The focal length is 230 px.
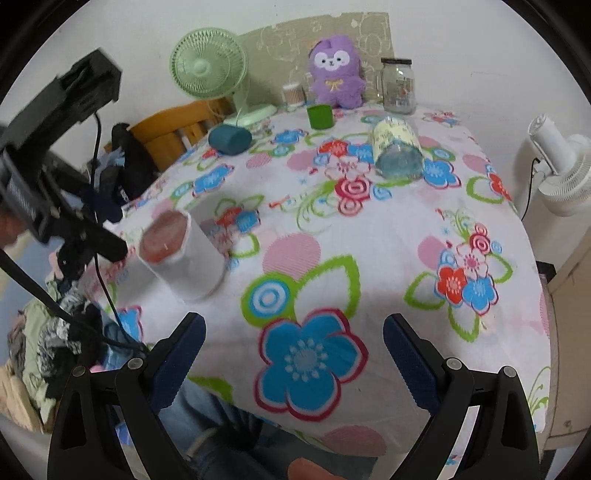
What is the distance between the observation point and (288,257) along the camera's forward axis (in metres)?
0.228

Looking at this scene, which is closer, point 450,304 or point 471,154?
point 450,304

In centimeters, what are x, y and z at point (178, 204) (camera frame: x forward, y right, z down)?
(36.1, -20.4, -8.5)

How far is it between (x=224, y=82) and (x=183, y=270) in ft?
1.697

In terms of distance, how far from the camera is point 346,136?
1.241 ft

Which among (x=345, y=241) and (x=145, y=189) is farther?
(x=145, y=189)

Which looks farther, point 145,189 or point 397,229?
point 145,189

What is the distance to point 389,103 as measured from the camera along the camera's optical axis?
418 mm

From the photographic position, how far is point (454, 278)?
0.169 metres

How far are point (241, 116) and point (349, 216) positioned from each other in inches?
20.73

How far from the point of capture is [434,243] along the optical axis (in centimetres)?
19.7

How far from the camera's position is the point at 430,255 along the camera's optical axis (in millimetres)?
190

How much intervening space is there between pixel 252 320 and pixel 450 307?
0.173 metres

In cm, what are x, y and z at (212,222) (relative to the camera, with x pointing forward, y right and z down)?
(29.8, -11.1, -4.1)

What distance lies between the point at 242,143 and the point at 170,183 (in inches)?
7.28

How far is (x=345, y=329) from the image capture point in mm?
169

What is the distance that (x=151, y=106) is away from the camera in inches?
27.97

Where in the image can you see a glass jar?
(397, 155)
